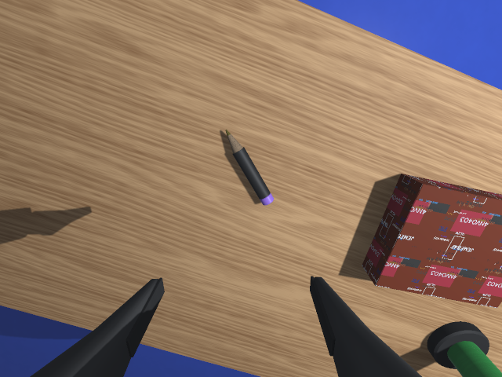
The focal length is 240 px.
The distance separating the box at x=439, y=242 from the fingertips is 323 mm.
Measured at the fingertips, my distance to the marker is 218 mm.
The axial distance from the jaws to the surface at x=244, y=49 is 234 mm.
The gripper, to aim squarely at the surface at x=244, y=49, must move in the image up.
